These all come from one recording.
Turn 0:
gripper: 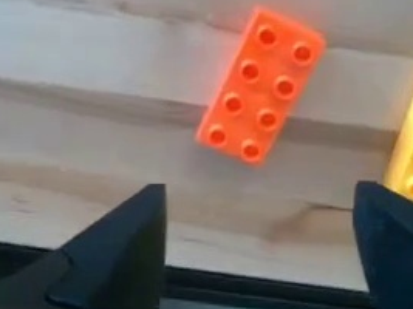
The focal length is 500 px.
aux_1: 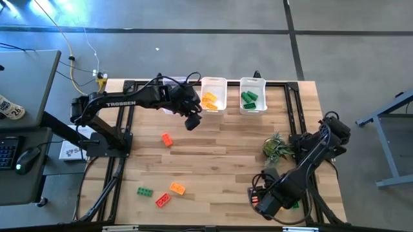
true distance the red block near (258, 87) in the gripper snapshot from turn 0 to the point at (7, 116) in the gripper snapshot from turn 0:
12.6 cm.
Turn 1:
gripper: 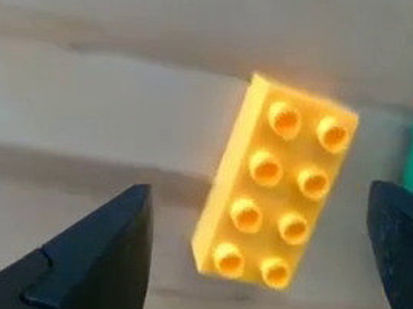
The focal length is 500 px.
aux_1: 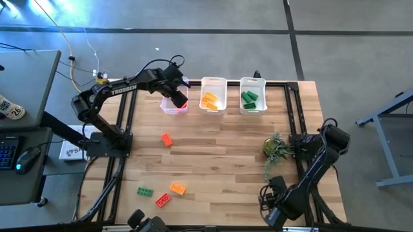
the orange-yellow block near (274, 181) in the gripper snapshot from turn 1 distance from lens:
15.1 cm.
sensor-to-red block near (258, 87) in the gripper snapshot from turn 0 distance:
21.4 cm.
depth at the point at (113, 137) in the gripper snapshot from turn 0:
24.9 cm.
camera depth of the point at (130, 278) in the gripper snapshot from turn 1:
8.9 cm.
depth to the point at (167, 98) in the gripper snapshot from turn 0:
23.8 cm.
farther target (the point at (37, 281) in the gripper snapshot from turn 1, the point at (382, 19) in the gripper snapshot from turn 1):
The point at (382, 19) in the gripper snapshot from turn 1.
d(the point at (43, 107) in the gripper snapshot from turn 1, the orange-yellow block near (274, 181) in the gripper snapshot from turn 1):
7.5 cm.
